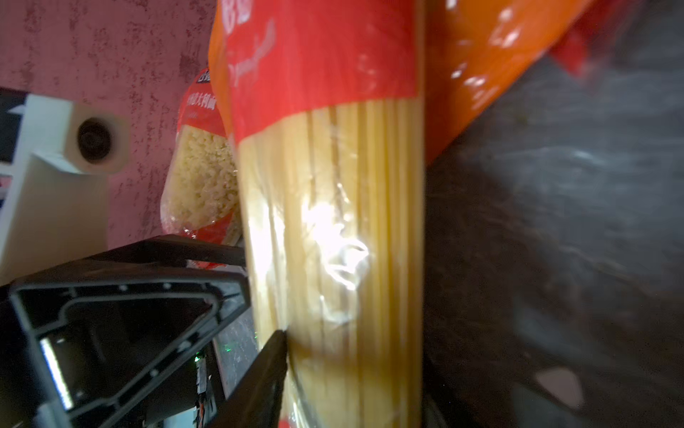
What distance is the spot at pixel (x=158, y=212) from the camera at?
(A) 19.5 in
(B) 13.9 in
(A) 19.5 in
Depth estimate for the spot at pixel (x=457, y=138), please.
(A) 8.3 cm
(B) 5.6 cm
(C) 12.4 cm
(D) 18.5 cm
(A) 8.3 cm
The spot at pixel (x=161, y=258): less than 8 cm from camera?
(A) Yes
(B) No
(B) No
